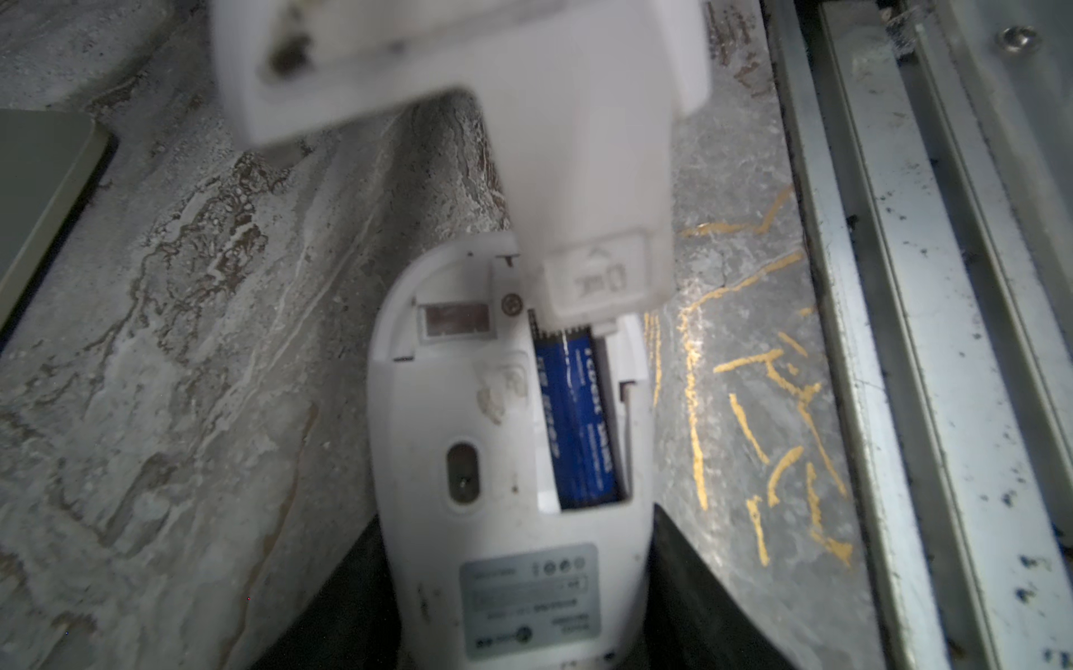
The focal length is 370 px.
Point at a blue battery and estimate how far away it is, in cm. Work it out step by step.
Location: (575, 417)
Opposite edges: (544, 412), (603, 402)
Apparent size = √((603 - 544)² + (412 - 402)²) = 60 px
Actual size ≈ 1.3 cm
Depth = focal length × actual size / apparent size = 370 × 1.3 / 60 = 8.0 cm
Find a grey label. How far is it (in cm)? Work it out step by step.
Location: (531, 596)
Opposite edges: (463, 612), (598, 590)
Apparent size = √((598 - 463)² + (612 - 590)²) = 137 px
Actual size ≈ 2.7 cm
Depth = focal length × actual size / apparent size = 370 × 2.7 / 137 = 7.3 cm
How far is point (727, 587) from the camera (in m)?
0.09
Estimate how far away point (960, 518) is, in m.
0.09
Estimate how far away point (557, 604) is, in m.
0.07
